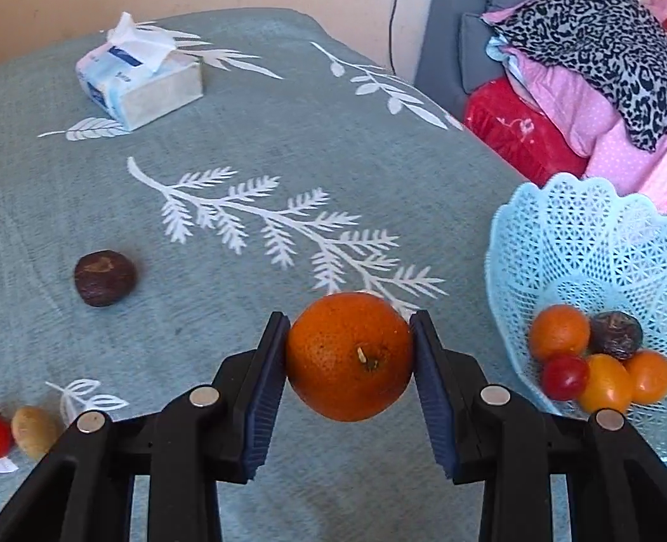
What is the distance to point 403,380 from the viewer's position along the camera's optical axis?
0.358 feet

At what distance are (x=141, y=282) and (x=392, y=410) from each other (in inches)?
6.69

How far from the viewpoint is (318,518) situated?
0.529 ft

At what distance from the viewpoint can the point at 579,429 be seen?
0.07 meters

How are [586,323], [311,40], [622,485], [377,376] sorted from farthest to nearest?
[311,40], [586,323], [377,376], [622,485]

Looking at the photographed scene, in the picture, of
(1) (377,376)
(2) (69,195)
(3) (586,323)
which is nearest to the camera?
(1) (377,376)

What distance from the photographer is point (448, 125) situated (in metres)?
0.36

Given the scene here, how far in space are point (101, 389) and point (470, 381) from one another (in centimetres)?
19.4

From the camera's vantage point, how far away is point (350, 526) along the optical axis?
159 mm

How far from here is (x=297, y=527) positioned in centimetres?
15.7

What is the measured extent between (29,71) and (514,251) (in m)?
0.57

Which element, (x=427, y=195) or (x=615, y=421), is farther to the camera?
(x=427, y=195)

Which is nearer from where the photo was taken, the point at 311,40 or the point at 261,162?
the point at 261,162

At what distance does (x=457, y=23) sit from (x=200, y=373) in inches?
61.85

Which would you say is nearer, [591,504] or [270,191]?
[591,504]

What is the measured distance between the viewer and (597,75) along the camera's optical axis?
908mm

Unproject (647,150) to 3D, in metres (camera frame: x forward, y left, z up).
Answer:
(0.842, -0.936, 0.327)

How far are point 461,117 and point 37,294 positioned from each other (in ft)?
5.15

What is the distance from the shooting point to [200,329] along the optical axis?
218 mm

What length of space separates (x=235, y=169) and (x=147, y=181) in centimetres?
7.4

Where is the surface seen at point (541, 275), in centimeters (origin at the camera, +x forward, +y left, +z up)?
(25.9, -15.2, -0.7)

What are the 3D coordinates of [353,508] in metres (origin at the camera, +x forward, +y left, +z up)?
(0.166, -0.008, -0.117)

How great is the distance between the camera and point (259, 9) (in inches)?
19.11
